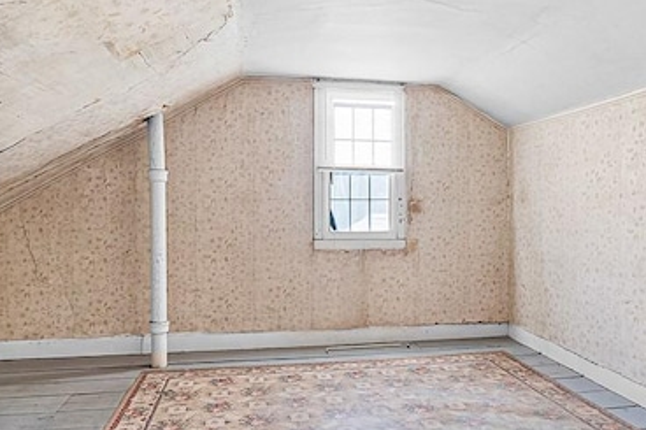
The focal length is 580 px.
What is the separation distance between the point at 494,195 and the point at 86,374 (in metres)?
3.53

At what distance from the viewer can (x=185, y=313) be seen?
15.5 ft

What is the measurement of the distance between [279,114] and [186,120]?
2.44 feet

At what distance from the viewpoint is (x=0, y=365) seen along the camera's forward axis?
14.4 feet

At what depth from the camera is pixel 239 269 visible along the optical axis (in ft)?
15.7

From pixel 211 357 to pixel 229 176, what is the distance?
4.67ft

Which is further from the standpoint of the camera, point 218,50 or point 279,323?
point 279,323

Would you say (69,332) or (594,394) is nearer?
(594,394)

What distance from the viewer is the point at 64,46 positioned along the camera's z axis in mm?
2215

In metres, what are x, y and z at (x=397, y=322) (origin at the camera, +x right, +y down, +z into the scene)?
(0.65, 0.92, 5.00)

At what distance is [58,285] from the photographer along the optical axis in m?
4.61

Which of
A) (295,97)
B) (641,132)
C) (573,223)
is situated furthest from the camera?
(295,97)

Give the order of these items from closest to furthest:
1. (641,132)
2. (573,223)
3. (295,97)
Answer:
1. (641,132)
2. (573,223)
3. (295,97)

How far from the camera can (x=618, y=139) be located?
3.55 m

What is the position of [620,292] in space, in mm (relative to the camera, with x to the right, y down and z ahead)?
(1850, 479, 3545)

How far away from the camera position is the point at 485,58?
12.7ft

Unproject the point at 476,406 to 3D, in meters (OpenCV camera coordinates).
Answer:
(0.90, 1.11, 3.38)

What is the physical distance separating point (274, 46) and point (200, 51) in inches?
23.9

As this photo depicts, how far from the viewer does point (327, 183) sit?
4874 mm

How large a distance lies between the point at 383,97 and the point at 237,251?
5.86ft

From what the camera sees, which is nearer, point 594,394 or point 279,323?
point 594,394

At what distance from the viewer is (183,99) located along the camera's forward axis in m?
4.33

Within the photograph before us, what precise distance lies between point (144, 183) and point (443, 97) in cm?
260
